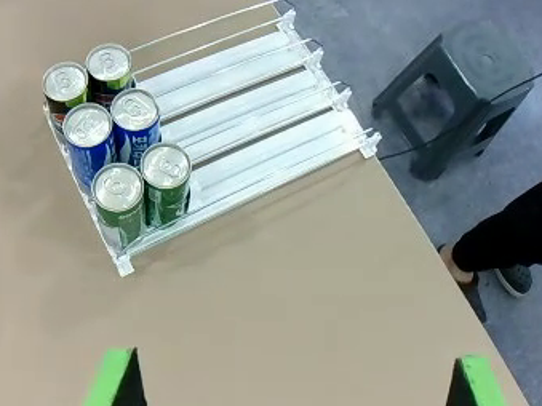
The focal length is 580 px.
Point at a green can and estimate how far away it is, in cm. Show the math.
Pixel: (163, 163)
Endpoints: (146, 184), (187, 184)
Size in pixels = 187 − 146 = 41 px
Physical size ≈ 4.2 cm
Distance from the camera = focal length × physical size ÷ size in pixels = 580 × 4.2 ÷ 41 = 59.4 cm
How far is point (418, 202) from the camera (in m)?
1.81
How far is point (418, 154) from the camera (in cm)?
180.7
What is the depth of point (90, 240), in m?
0.67
